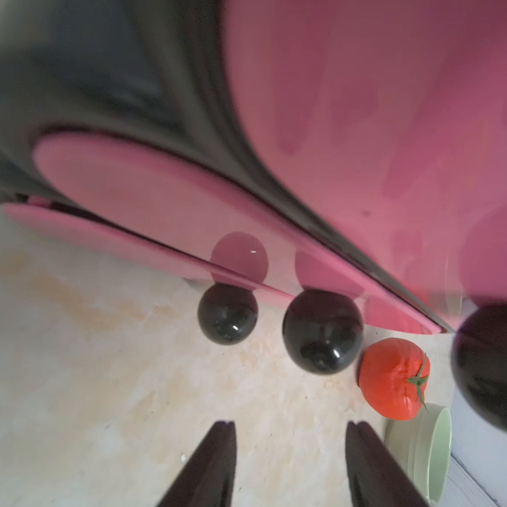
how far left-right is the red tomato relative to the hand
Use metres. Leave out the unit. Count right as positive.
0.109
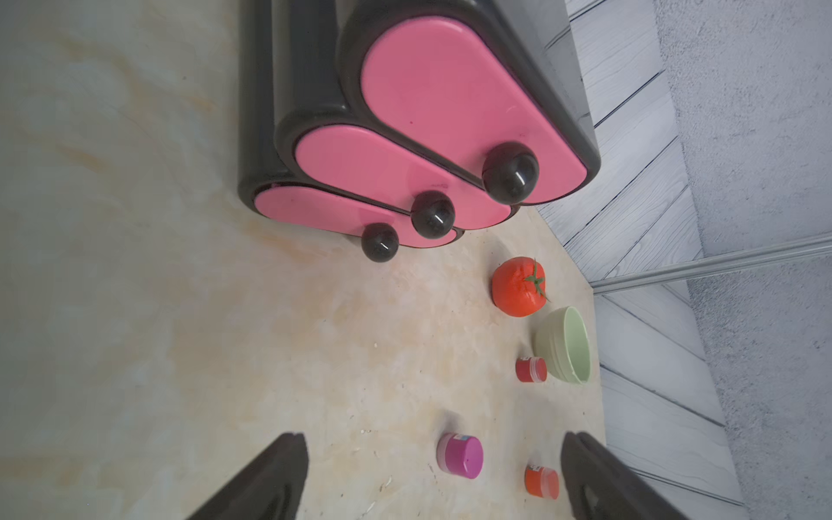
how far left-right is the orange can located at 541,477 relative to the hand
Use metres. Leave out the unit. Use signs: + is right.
0.149
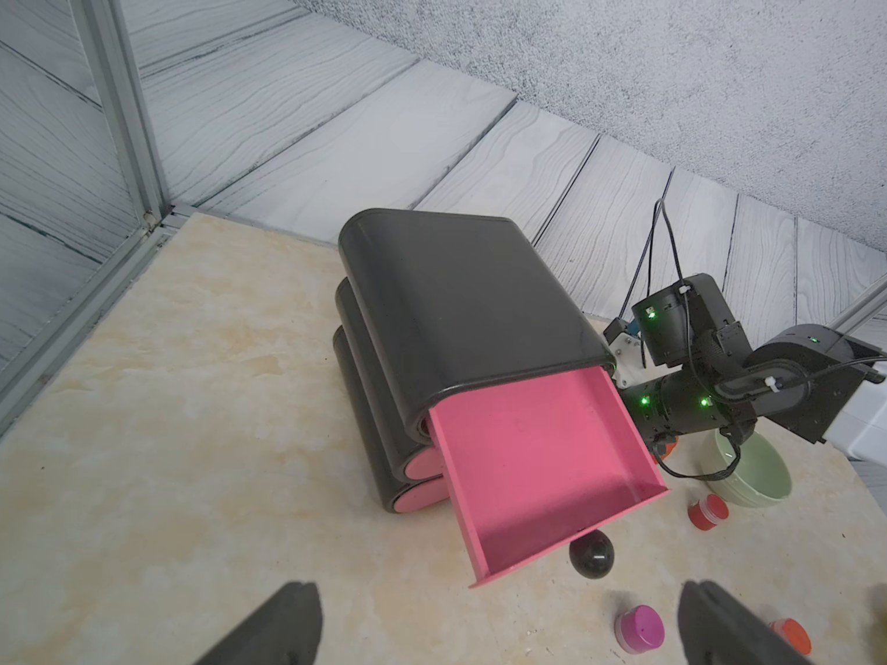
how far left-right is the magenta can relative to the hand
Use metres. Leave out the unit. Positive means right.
0.136
